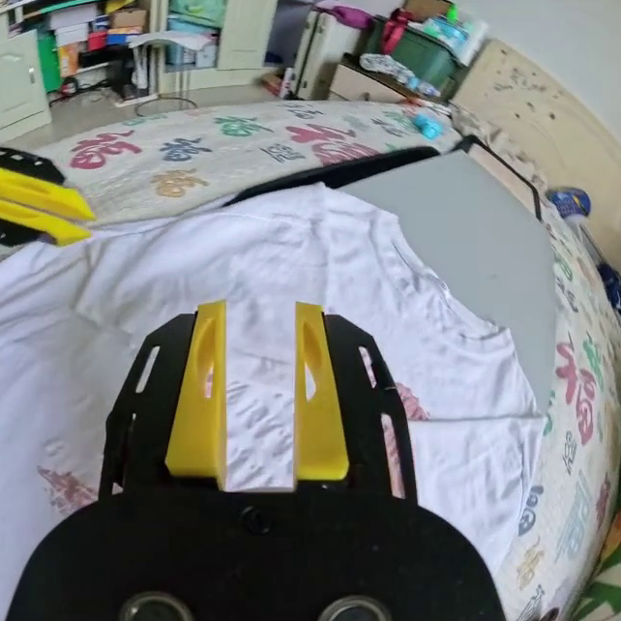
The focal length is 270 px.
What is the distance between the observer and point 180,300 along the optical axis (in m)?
0.23

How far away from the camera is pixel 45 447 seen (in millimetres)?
126

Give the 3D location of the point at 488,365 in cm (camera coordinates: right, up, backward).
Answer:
(23.5, -6.9, -31.9)

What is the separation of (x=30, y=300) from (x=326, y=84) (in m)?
2.26

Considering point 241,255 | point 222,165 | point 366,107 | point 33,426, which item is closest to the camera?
point 33,426

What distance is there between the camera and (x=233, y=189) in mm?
343

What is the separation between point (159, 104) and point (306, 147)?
181.4cm

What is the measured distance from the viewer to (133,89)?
4.108 ft

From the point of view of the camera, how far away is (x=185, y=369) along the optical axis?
7.9 centimetres

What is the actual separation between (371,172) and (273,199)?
0.916ft

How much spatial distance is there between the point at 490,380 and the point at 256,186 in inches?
15.86

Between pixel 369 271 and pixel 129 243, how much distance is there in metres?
0.27

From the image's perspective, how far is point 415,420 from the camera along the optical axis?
0.25 meters

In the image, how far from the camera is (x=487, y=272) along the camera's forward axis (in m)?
0.44

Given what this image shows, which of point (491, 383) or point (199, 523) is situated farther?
point (491, 383)

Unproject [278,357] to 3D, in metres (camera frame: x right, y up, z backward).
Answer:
(-0.027, -0.040, -0.232)

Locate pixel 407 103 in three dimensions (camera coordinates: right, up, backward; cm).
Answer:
(53.1, 101.5, -111.4)

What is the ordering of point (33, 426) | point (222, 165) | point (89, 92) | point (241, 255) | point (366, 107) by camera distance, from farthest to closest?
point (89, 92), point (366, 107), point (222, 165), point (241, 255), point (33, 426)

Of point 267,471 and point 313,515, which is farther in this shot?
point 267,471

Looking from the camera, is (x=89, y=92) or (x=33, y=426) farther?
(x=89, y=92)

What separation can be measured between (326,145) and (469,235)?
0.34 metres

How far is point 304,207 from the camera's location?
12.97 inches

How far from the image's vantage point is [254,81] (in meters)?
1.99
